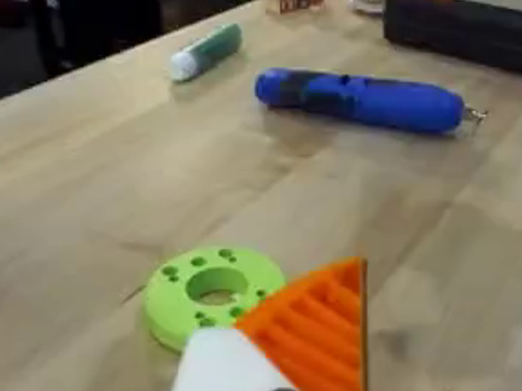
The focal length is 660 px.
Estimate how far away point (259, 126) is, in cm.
63.8
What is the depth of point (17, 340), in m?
0.392
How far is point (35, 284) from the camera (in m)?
0.434
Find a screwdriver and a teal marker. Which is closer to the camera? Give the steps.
Screwdriver: at (381, 102), depth ~ 62.4 cm
Teal marker: at (211, 50), depth ~ 74.5 cm
Depths: 62.4 < 74.5
Closer to the camera: screwdriver
